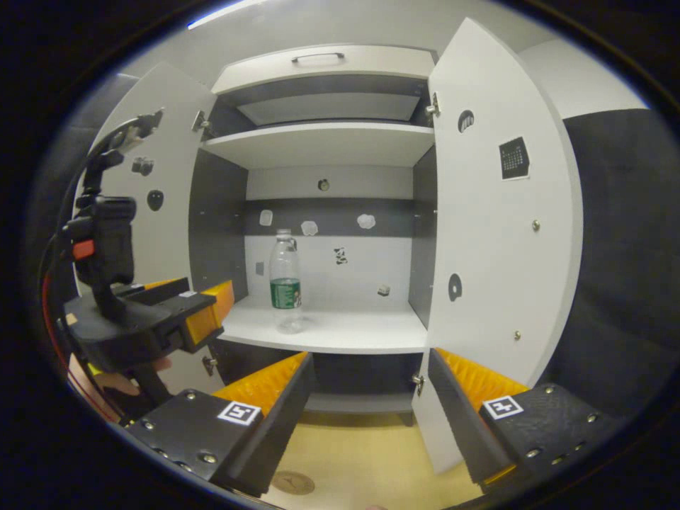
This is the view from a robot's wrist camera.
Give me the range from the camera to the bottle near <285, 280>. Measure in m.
Depth: 0.439 m.
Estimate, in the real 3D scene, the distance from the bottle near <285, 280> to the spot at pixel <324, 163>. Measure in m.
Approximately 0.380 m.
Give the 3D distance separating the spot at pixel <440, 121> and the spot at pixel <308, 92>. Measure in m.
Best guess: 0.328 m.
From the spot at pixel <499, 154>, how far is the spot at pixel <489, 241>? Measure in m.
The distance is about 0.101 m.
